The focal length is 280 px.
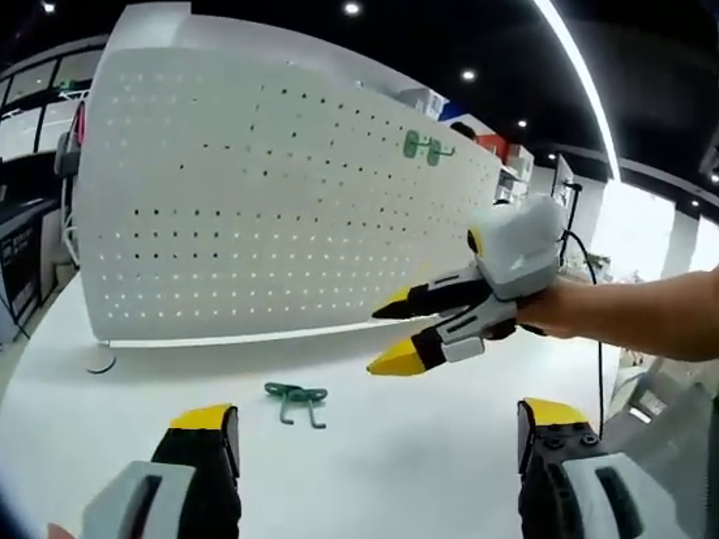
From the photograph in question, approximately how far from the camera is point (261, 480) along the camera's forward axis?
6.81 inches

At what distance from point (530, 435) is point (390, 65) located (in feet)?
12.127

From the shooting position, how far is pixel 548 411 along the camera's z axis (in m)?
0.080

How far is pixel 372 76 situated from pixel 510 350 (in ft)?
10.660

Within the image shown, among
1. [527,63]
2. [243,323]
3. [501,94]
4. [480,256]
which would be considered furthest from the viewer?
[501,94]

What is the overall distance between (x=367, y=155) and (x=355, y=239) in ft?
0.399

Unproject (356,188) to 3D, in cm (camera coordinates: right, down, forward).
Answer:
(-0.4, -11.2, 37.2)

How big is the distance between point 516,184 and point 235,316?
5030mm

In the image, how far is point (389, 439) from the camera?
0.817ft

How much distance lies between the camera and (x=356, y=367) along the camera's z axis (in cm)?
36.4

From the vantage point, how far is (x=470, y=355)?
201mm

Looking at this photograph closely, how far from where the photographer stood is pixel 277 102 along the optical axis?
0.892 ft

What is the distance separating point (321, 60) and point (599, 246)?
5573 mm

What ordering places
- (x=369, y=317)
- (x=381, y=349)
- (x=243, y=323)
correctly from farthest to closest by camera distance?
(x=369, y=317), (x=381, y=349), (x=243, y=323)

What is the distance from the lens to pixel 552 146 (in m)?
3.833

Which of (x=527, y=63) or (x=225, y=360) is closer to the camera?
(x=225, y=360)

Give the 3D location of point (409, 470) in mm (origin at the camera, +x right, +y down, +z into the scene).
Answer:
(45, 192, 211)

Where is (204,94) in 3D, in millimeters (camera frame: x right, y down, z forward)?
(-174, -193, 224)

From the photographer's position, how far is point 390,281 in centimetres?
46.9

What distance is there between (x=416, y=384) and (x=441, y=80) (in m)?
3.893

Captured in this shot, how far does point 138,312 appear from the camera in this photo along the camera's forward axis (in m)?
0.265

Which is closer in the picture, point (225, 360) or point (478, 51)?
point (225, 360)
